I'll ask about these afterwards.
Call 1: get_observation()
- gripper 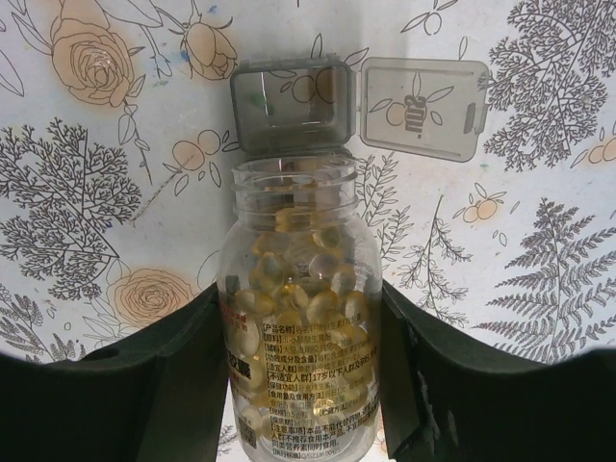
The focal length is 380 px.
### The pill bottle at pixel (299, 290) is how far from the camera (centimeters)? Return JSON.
{"value_cm": 9.9}

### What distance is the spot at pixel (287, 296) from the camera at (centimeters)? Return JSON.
{"value_cm": 9.9}

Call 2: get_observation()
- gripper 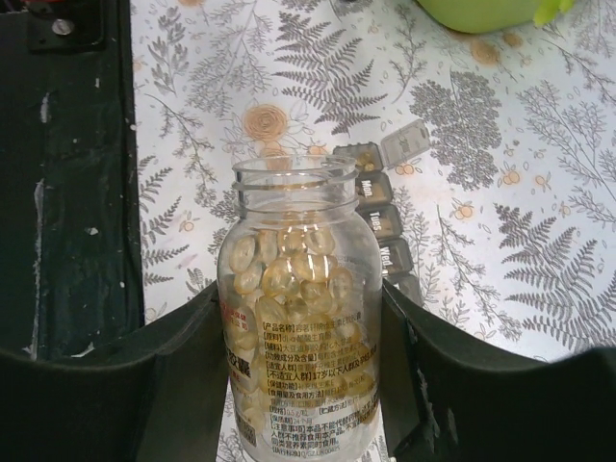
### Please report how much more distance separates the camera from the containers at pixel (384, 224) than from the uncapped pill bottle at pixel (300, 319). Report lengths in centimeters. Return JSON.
{"value_cm": 19.3}

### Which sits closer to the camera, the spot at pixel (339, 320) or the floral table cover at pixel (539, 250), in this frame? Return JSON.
{"value": "spot at pixel (339, 320)"}

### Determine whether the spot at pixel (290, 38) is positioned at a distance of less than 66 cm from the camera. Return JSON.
{"value": true}

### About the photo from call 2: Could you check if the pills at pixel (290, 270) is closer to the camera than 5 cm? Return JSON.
{"value": false}

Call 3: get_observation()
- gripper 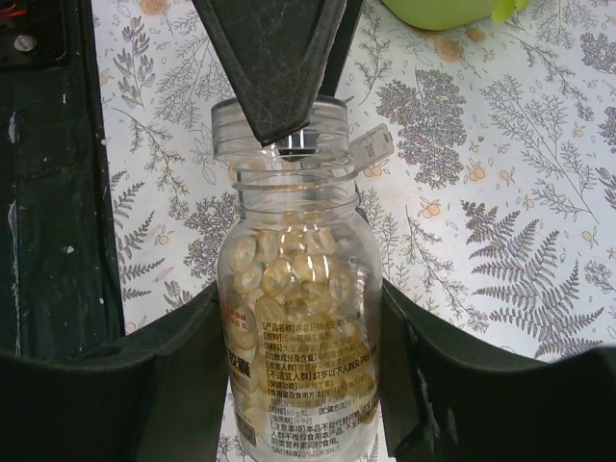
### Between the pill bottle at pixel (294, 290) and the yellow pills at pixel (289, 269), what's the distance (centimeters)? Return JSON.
{"value_cm": 0.5}

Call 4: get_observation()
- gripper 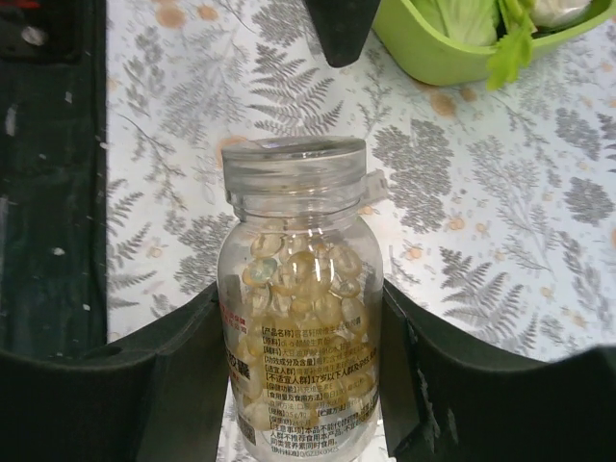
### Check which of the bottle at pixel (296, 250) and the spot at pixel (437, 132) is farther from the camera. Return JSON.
{"value": "spot at pixel (437, 132)"}

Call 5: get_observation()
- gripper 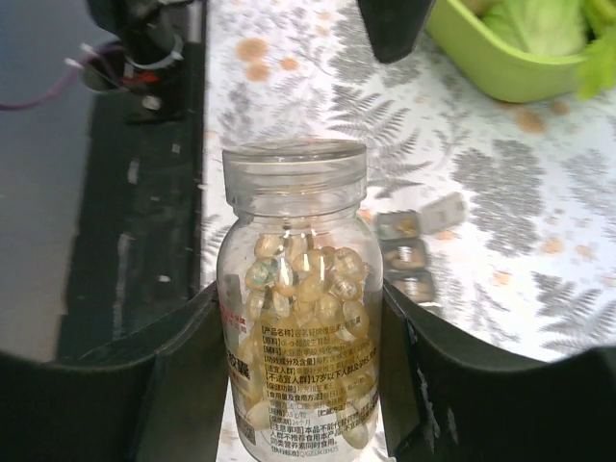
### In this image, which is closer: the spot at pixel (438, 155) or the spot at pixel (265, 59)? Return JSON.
{"value": "spot at pixel (438, 155)"}

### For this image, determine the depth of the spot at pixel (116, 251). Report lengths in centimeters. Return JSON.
{"value_cm": 36.6}

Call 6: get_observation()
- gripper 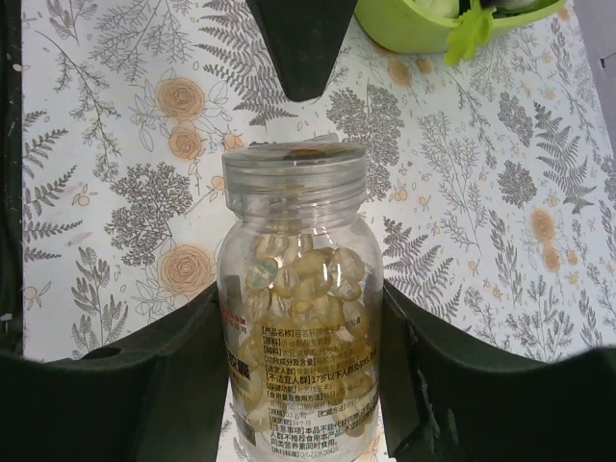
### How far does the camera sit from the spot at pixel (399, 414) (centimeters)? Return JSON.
{"value_cm": 10.0}

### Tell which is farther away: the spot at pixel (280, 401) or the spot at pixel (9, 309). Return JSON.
{"value": "spot at pixel (9, 309)"}

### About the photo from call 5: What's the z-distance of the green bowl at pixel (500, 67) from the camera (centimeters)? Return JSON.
{"value_cm": 35.5}

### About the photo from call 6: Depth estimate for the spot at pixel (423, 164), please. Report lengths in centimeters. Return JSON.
{"value_cm": 40.4}

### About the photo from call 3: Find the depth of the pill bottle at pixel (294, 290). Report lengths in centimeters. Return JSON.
{"value_cm": 9.6}

